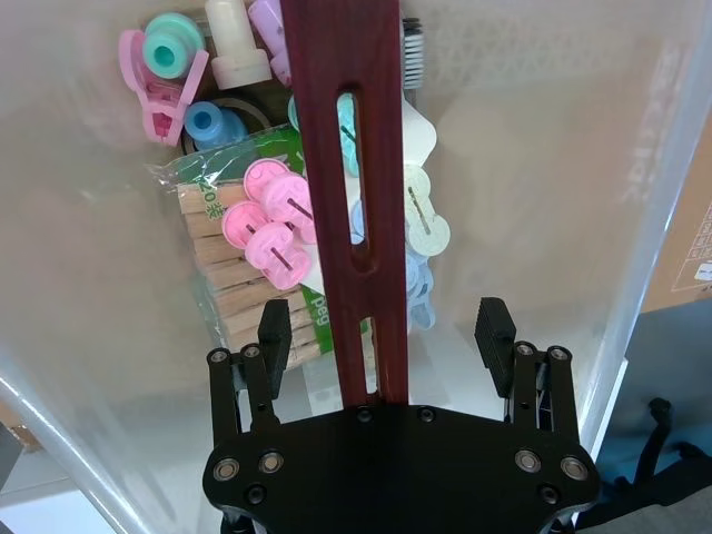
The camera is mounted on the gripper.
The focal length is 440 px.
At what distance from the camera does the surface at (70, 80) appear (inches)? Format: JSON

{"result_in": 7.7}

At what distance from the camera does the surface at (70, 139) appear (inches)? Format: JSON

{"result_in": 8.2}

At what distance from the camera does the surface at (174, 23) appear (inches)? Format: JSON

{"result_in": 7.3}

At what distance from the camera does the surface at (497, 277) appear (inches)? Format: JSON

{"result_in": 13.3}

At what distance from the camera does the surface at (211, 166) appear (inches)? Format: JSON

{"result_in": 8.5}

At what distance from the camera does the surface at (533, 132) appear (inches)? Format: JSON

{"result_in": 11.0}

